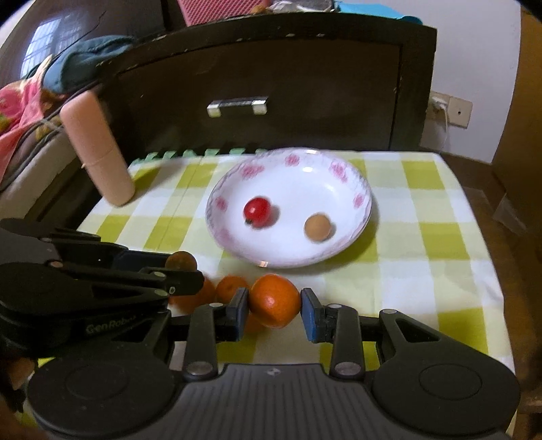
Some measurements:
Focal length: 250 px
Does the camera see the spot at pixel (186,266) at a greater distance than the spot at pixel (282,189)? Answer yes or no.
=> no
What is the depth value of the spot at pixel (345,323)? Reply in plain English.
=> Relative to the camera, the spot at pixel (345,323) sits at a depth of 0.084 m.
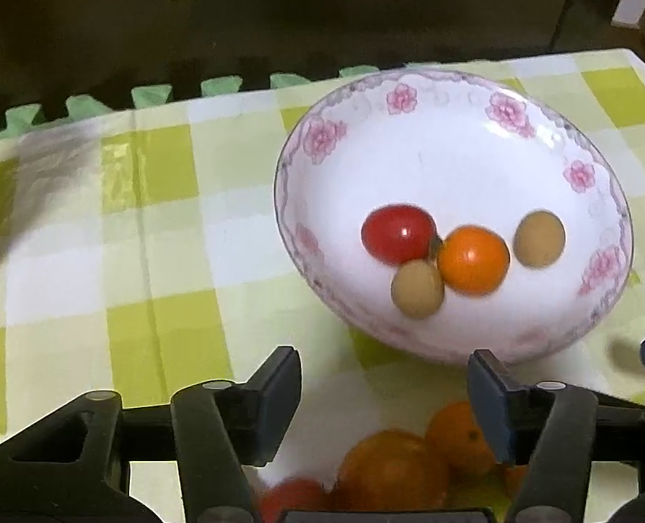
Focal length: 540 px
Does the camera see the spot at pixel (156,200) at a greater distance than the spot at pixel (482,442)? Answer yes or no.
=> yes
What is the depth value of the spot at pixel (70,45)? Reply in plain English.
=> Relative to the camera, the spot at pixel (70,45) sits at a depth of 0.291 m.
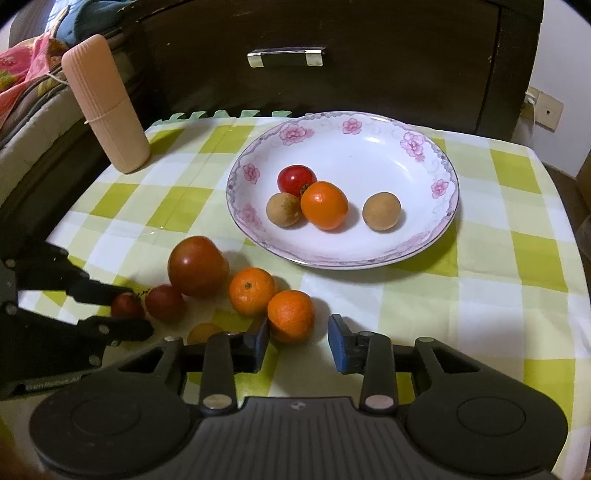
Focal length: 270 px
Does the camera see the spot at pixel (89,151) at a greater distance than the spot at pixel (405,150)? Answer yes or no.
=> yes
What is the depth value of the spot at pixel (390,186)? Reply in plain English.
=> Relative to the camera, the spot at pixel (390,186) sits at a depth of 0.223 m.
